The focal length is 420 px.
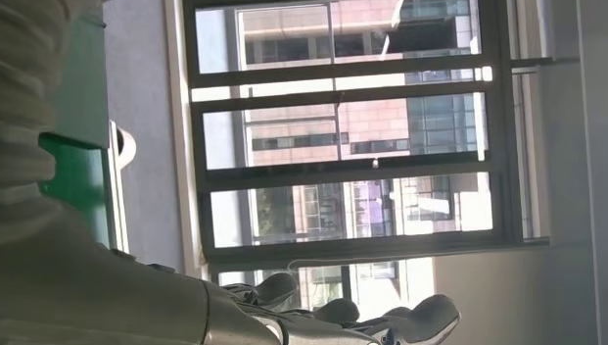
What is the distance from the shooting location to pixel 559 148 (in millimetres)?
1901

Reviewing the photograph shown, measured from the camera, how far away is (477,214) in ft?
6.563

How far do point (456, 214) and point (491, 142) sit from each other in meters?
0.390

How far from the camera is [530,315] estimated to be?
6.058 feet

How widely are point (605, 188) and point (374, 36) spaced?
1298mm

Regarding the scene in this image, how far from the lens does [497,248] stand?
1927mm

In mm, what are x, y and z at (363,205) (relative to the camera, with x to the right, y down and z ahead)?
(306, 168, 2112)

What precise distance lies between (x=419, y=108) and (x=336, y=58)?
49.5cm

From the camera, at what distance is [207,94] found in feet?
7.407

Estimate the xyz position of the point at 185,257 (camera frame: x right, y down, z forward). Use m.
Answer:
(-0.559, 0.408, 2.048)

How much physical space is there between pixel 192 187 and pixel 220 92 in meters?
0.515

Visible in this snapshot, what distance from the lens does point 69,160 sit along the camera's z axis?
0.555 m

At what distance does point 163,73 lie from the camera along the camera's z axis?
204.0 cm

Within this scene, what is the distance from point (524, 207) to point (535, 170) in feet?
0.609

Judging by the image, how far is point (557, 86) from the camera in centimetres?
192.5

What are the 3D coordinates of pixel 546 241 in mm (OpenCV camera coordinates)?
(1164, 329, 1897)

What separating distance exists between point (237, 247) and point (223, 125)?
0.628 m

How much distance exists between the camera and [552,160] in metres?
1.904
